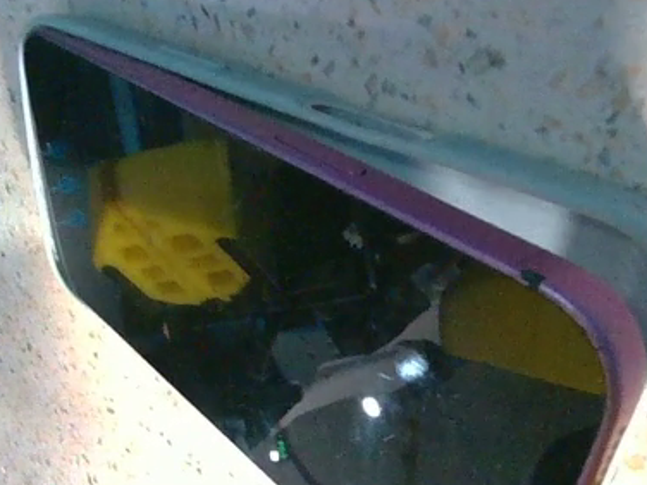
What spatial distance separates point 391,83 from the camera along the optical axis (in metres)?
0.112

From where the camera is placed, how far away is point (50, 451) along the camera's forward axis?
25.9 centimetres

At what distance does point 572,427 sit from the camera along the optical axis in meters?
0.083

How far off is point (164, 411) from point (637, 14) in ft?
0.515

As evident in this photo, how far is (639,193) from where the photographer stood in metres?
0.092

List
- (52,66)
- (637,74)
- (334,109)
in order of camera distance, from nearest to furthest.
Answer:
(637,74) < (334,109) < (52,66)

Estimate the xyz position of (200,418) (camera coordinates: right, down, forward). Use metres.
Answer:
(-0.033, 0.048, 0.181)

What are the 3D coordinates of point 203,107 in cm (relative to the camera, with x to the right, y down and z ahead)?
(-2.1, -2.3, 11.9)

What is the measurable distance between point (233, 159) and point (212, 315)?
37 mm

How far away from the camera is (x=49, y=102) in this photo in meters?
0.157

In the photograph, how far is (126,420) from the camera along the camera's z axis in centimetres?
21.0

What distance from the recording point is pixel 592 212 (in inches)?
3.51

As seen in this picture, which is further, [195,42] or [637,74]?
[195,42]

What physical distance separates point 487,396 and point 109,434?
0.165m

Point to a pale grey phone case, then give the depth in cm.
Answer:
[532,217], 8.9 cm

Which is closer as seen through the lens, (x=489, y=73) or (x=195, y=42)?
(x=489, y=73)

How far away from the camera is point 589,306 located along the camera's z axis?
7.7 cm

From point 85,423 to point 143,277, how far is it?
0.102 meters
